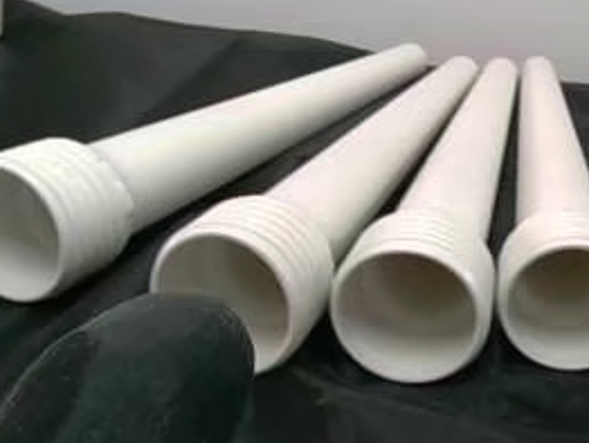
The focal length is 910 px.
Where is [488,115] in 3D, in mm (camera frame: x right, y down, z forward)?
(98, -54, 453)

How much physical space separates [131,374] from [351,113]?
460 mm

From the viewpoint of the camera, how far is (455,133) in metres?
0.41

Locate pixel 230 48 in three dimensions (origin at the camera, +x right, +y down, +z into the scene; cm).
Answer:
(-4.1, -11.6, 62.5)

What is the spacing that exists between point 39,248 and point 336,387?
0.363 feet

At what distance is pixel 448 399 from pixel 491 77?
326 millimetres

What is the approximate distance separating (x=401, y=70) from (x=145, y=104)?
169 mm

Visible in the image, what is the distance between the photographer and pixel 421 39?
2.227 ft

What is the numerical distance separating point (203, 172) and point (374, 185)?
0.236 ft

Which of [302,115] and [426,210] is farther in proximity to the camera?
[302,115]

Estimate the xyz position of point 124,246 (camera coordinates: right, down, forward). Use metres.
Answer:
(-0.060, 0.009, 0.341)

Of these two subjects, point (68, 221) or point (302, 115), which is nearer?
point (68, 221)

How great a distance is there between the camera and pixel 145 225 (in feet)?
1.16

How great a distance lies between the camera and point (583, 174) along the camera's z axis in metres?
0.35

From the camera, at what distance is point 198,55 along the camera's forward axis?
1.980 ft

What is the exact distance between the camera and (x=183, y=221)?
1.226ft

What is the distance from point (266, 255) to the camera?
26.6 centimetres

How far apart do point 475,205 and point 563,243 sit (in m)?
0.05

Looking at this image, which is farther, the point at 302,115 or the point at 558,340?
the point at 302,115

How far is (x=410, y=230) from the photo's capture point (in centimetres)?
28.3

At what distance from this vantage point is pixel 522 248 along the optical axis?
0.29m
